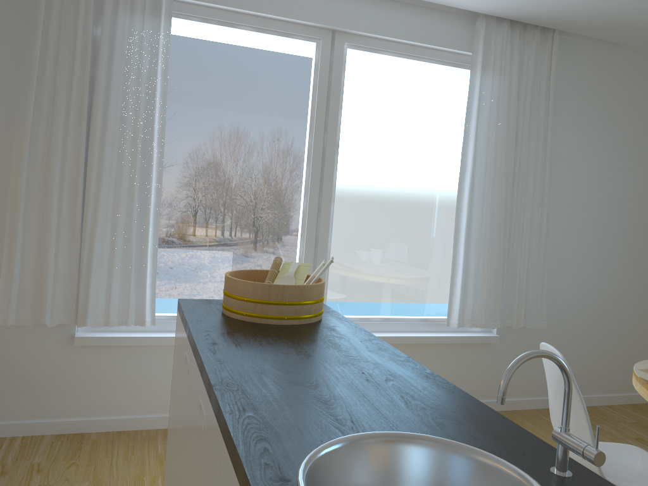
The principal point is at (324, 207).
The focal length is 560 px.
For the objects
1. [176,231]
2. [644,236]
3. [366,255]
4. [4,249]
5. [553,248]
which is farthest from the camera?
[644,236]

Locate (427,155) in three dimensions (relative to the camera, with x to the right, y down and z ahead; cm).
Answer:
(71, -35, 382)

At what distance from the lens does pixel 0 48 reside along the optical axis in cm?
290

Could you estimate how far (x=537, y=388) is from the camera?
4.08 metres

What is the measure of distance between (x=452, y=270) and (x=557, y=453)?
2839 millimetres

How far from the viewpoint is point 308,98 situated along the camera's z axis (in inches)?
139

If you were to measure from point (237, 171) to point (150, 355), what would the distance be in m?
1.18

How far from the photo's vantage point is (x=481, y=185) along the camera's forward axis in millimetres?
3751

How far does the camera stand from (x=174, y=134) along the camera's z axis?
10.8ft

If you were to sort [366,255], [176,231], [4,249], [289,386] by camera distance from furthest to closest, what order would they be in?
[366,255], [176,231], [4,249], [289,386]

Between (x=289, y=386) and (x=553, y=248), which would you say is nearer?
(x=289, y=386)

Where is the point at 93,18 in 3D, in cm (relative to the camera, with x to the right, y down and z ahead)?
(-123, -101, 299)

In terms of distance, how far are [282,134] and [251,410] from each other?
2509mm

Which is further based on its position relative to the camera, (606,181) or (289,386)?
(606,181)

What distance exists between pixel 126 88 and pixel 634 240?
3.80 metres

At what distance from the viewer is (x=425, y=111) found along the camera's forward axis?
3805 mm

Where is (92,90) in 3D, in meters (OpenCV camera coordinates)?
(-1.25, -0.63, 3.02)

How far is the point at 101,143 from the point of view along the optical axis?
2.99 m

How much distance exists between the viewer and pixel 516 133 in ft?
12.8

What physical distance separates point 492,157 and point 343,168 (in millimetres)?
1019

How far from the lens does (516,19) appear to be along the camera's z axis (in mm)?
3768

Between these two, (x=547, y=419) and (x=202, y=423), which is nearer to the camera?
(x=202, y=423)

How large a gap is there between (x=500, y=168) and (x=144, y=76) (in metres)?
2.35
